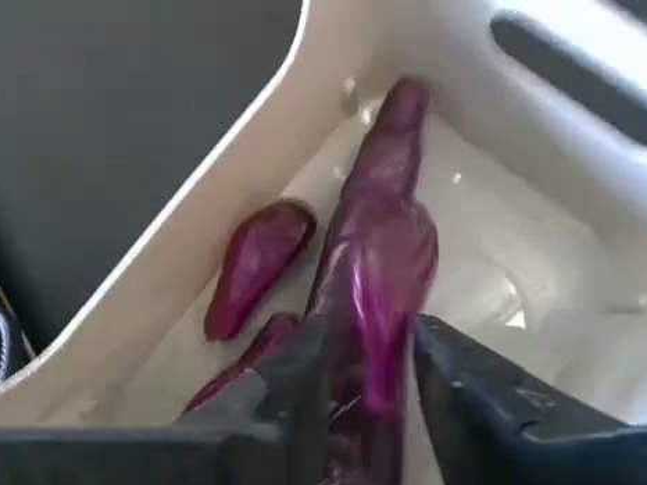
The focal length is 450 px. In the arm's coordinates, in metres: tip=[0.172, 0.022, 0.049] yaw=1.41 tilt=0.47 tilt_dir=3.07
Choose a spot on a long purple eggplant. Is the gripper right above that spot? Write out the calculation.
Long purple eggplant: pixel (378, 250)
Where the gripper would land: (370, 329)
Error right in the picture ≈ 0.003 m
Error up in the picture ≈ 0.024 m
Picture right, in the arm's axes = (cos(yaw), sin(yaw)) = (cos(1.41), sin(1.41)) = (0.160, 0.987)
Picture up, in the arm's axes = (-sin(yaw), cos(yaw)) = (-0.987, 0.160)
Move = error right · picture right + error up · picture up = 0.003 · (0.160, 0.987) + 0.024 · (-0.987, 0.160) = (-0.023, 0.007) m
Target = tip + move = (0.172, 0.022) + (-0.023, 0.007) = (0.149, 0.029) m
Length of the move = √((-0.023)² + 0.007²) = 0.024 m
Lined up (within 0.02 m)? 0.024 ≥ 0.02, so no
